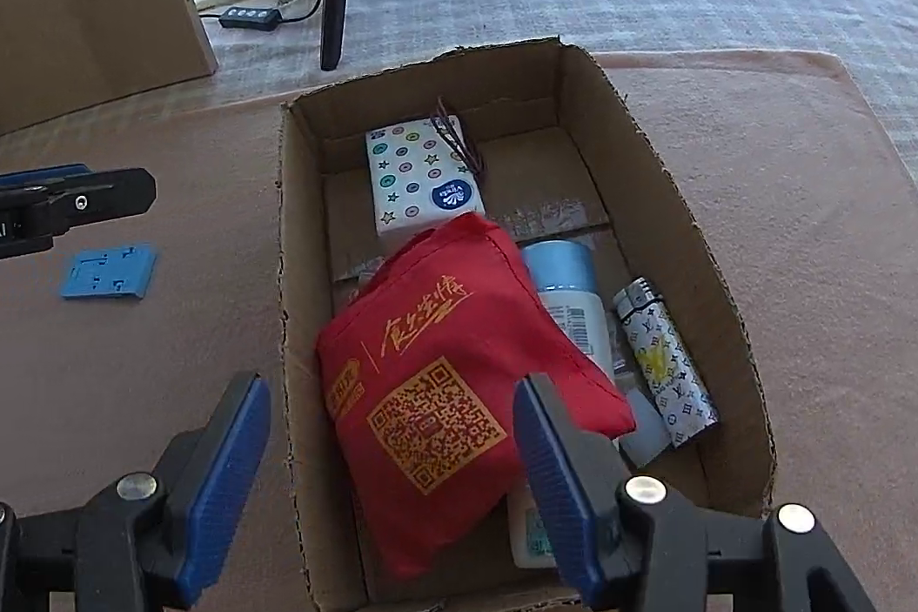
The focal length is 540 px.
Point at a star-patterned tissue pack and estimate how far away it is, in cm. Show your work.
Pixel: (418, 182)
Edge pixels: (370, 185), (466, 162)
Size in pixels = √((466 − 370)² + (185 − 162)²) = 99 px
Physical size ≈ 5.1 cm
Distance from the camera = focal length × physical size ÷ size in pixels = 540 × 5.1 ÷ 99 = 27.8 cm
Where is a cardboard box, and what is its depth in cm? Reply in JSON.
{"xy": [643, 205], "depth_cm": 23.5}
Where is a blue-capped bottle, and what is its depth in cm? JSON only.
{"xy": [566, 286], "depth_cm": 22.5}
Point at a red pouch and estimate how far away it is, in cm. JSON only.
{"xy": [439, 391], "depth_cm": 17.3}
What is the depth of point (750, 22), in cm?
35.7
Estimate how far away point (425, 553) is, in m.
0.17
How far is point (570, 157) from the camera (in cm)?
29.9
